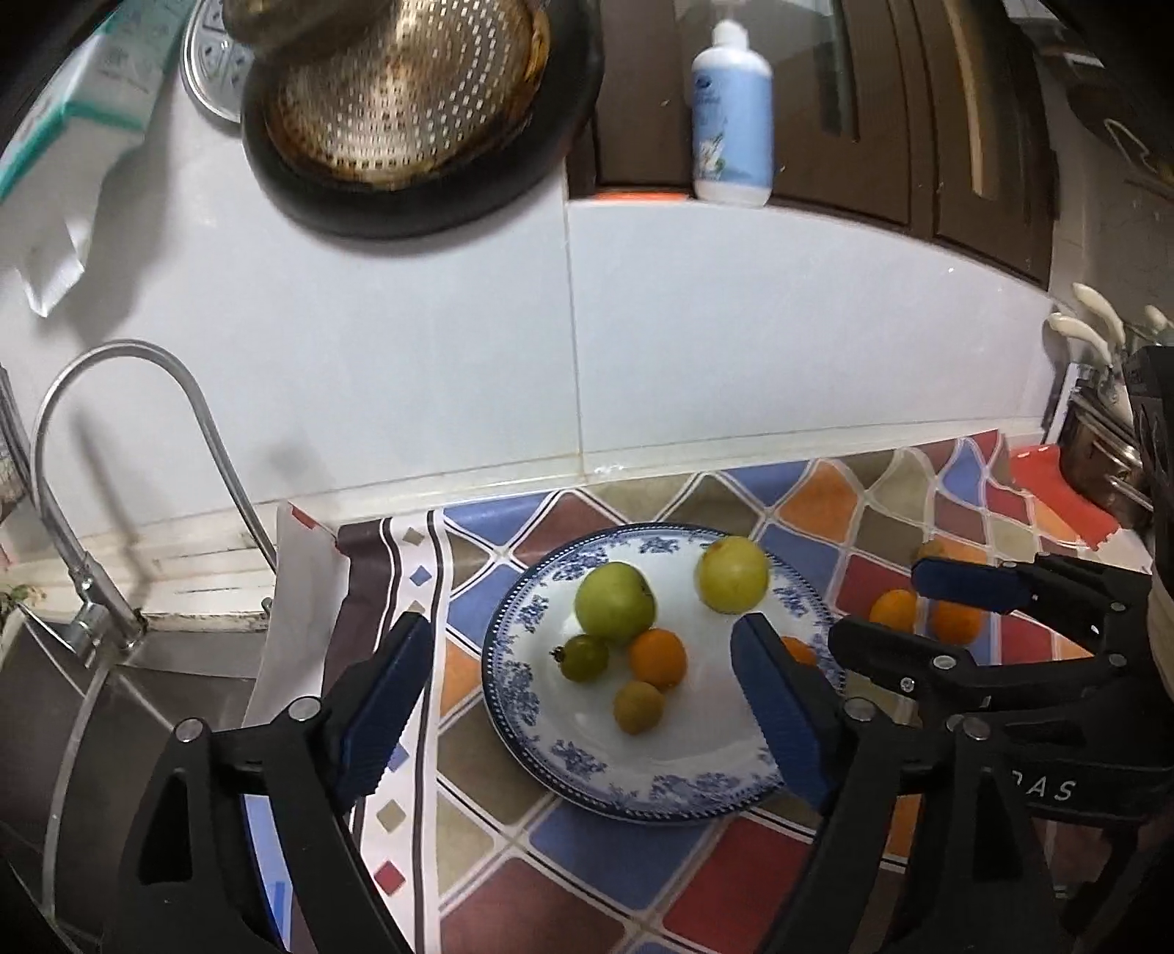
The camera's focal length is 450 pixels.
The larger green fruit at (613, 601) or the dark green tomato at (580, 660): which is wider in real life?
The larger green fruit.
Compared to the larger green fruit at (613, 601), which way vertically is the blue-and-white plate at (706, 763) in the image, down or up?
Down.
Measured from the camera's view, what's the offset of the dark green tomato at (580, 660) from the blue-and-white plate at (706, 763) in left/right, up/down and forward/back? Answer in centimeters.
6.4 centimeters to the left / 4.5 centimeters up / 4.4 centimeters forward.
